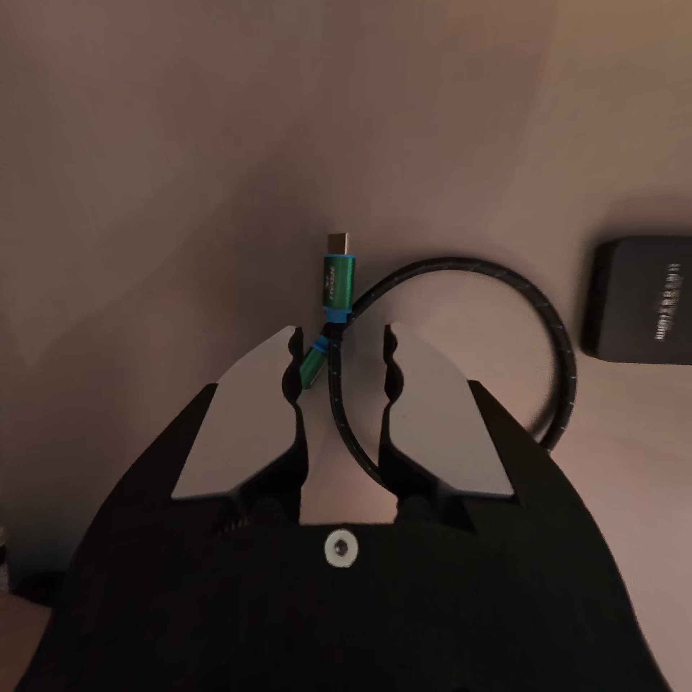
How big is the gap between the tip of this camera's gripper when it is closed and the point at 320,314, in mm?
27

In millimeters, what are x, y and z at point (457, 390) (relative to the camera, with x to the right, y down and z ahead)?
(35, 14, 91)

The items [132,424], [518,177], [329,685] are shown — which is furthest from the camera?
[132,424]

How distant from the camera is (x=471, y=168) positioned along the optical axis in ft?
0.484

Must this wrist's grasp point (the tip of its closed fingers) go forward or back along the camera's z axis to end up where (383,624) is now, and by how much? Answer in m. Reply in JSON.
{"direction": "back", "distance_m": 0.103}

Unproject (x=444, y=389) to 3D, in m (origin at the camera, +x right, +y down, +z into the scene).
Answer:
(0.031, 0.014, 0.092)

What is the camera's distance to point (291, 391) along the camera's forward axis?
10.5 centimetres

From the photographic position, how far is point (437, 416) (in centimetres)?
8.2

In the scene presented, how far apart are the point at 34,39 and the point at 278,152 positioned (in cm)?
13.8

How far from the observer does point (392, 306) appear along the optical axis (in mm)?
162

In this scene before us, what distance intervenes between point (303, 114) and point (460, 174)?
0.086 meters

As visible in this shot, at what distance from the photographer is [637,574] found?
17.9 centimetres

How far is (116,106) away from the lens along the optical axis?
153 mm

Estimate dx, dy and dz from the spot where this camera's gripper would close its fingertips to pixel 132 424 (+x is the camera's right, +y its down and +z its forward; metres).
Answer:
(-0.134, 0.057, 0.039)

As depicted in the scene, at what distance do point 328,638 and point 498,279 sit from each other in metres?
0.162

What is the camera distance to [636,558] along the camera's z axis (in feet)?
0.580

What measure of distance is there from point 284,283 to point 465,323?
0.103m

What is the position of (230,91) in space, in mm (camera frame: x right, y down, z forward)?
(-59, -130, 149)

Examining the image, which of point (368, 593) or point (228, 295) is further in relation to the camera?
point (228, 295)

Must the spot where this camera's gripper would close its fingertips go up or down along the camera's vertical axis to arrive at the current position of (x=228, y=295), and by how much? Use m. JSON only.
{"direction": "up", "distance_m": 0.022}

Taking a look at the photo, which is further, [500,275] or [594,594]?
[500,275]

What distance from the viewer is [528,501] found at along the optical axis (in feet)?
0.201

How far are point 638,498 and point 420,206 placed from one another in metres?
0.210

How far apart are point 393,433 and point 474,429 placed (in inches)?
0.87

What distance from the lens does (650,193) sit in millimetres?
144

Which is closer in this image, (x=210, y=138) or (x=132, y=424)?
(x=210, y=138)

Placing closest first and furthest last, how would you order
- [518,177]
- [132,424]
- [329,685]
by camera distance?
[329,685], [518,177], [132,424]
